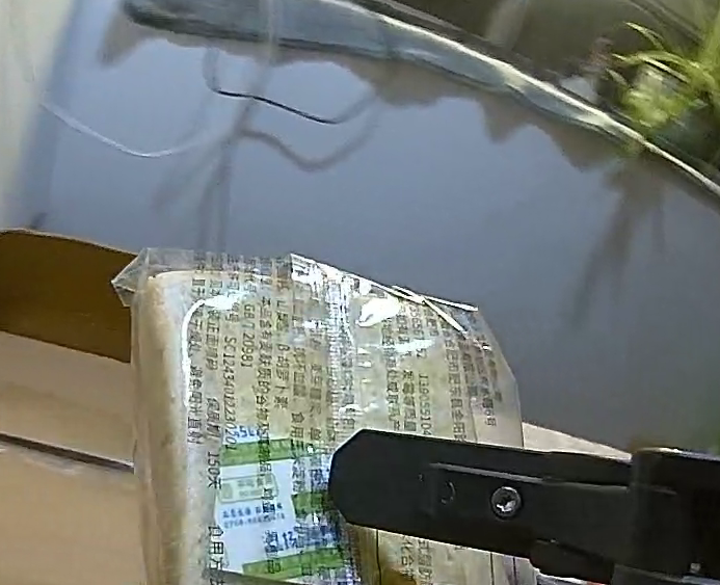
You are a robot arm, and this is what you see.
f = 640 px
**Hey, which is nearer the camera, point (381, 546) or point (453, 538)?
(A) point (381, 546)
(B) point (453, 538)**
B

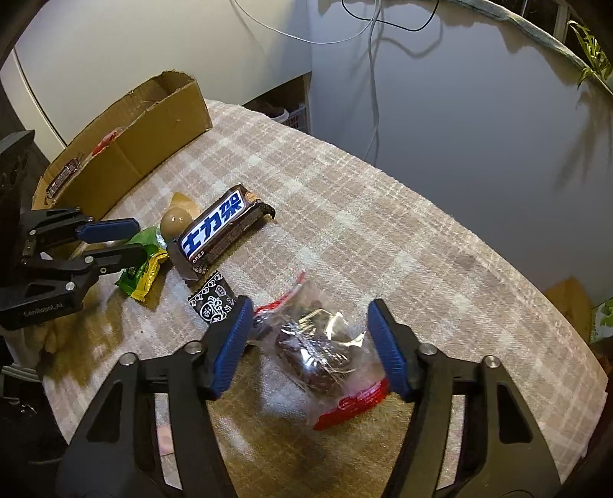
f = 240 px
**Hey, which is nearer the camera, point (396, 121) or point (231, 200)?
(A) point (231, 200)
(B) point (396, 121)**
A

